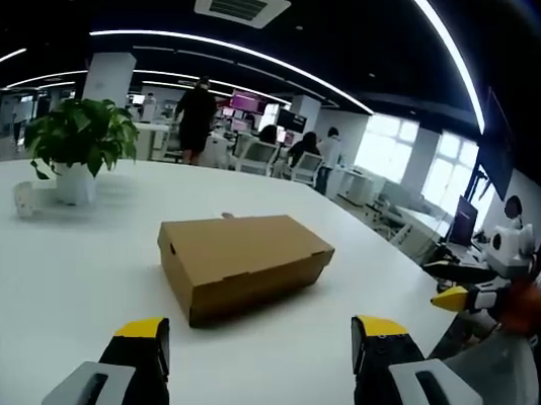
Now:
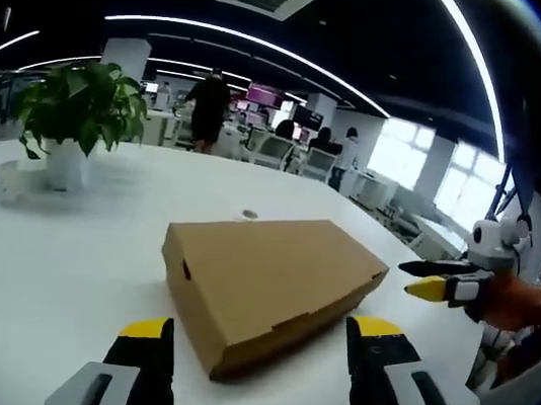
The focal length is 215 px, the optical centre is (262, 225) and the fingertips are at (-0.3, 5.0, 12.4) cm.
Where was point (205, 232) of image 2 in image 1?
[188, 226]
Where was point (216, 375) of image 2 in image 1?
[195, 319]
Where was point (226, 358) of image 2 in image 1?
[197, 299]
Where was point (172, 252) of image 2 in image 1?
[164, 241]
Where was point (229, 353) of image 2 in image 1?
[198, 294]
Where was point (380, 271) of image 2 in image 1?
[323, 251]
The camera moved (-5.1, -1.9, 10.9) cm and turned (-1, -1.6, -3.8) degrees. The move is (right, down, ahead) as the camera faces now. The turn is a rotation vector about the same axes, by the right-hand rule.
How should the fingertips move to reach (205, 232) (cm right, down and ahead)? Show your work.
Same point in image 1: (188, 226)
Lens distortion: small
With the camera's turn undone = (188, 226) rotated by (1, 1.6, 3.8) degrees = (195, 218)
Shift in y = 218 - 232 = -14 px
Pixels from centre = 218 - 225 = -7 px
Depth = (focal length * move down - pixels from centre * move ahead) / shift = (215 * (-1.9) - (-7) * 10.9) / (-14) = (-408.5 - (-76.3)) / (-14) = -332.2 / (-14) = 23.7 cm
Right of the camera ~ -6.5 cm
Down from the camera ~ 0.7 cm
Offset = (right, down, depth) - fingertips = (-6.5, 0.7, 23.7) - (-0.3, 5.0, 12.4) = (-6.2, -4.3, 11.3) cm
Between the fingers? no
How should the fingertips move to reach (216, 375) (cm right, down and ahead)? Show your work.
Same point in image 1: (195, 319)
Lens distortion: too large to triangulate
Depth by eye ~ 17.0 cm
Right of the camera ~ -4.5 cm
Down from the camera ~ 14.7 cm
Offset = (right, down, depth) - fingertips = (-4.5, 14.7, 17.0) - (-0.3, 5.0, 12.4) = (-4.2, 9.7, 4.6) cm
Between the fingers? no
